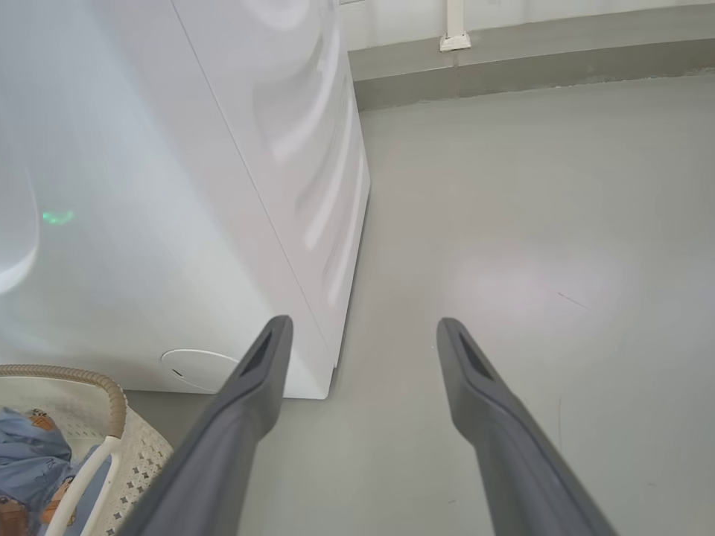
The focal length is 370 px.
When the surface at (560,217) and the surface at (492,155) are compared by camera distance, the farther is the surface at (492,155).
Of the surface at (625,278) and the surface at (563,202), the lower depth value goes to the surface at (625,278).
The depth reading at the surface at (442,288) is 19.4 inches.
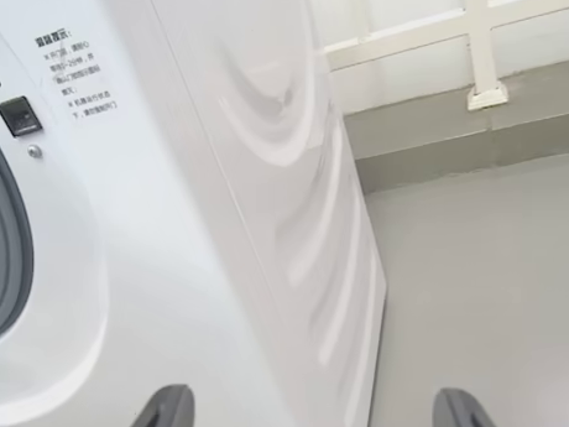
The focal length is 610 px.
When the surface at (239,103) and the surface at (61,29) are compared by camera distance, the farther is the surface at (239,103).
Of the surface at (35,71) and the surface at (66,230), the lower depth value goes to the surface at (35,71).
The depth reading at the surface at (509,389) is 25.9 inches.
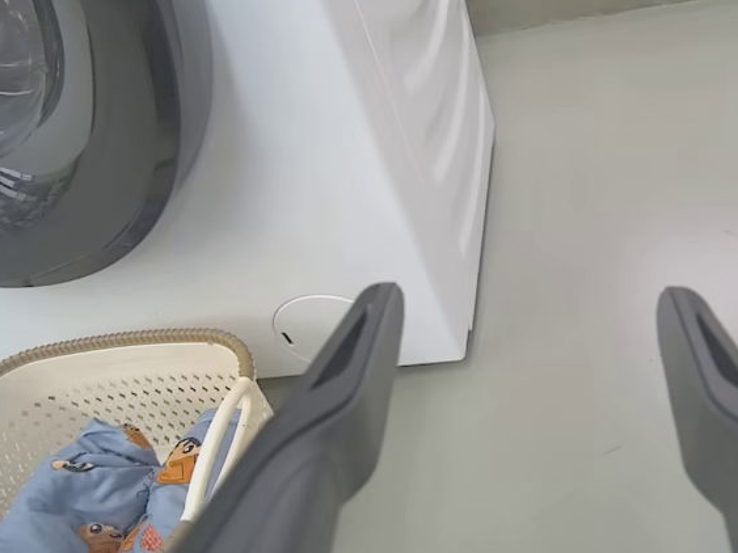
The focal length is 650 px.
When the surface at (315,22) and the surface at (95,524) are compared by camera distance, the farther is the surface at (95,524).
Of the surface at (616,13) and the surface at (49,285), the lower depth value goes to the surface at (49,285).
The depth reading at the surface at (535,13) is 41.7 inches.
